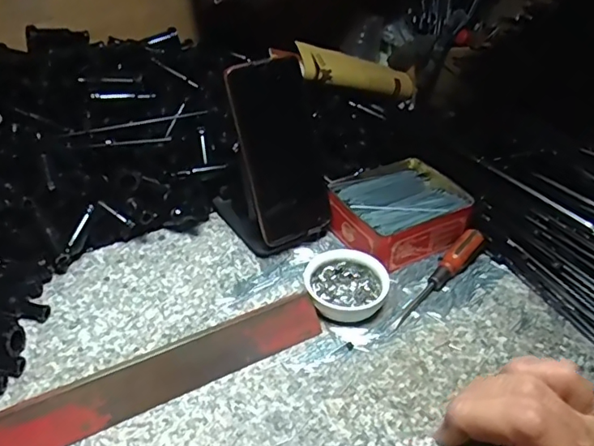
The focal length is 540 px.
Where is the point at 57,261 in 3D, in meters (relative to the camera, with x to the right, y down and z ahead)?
(-0.218, 0.035, 0.489)

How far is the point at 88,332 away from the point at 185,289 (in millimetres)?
89

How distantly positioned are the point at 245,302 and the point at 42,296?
180 mm

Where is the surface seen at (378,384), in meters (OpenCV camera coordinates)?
(0.063, 0.125, 0.414)

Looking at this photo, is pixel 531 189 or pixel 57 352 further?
pixel 531 189

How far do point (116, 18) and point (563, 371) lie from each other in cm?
62.7

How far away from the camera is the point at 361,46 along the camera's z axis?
788 mm

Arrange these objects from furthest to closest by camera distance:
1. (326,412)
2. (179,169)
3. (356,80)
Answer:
(356,80) → (179,169) → (326,412)

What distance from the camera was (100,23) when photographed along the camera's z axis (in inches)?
25.59

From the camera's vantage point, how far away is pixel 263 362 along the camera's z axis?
1.401 ft

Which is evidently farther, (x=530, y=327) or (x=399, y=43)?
(x=399, y=43)

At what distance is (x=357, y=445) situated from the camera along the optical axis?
14.70 inches

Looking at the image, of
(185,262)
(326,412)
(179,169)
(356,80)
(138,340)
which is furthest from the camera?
(356,80)

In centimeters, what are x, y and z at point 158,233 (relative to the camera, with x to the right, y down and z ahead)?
(-14.2, 1.0, 55.2)

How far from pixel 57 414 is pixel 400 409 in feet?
0.795

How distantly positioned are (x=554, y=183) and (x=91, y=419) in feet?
1.582

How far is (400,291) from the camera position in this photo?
0.492 metres

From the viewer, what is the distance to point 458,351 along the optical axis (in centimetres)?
44.3

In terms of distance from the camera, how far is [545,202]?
548 mm

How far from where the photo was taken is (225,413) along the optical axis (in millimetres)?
390

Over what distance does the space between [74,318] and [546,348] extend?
0.399 metres

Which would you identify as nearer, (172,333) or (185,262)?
(172,333)

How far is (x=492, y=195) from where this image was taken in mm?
578
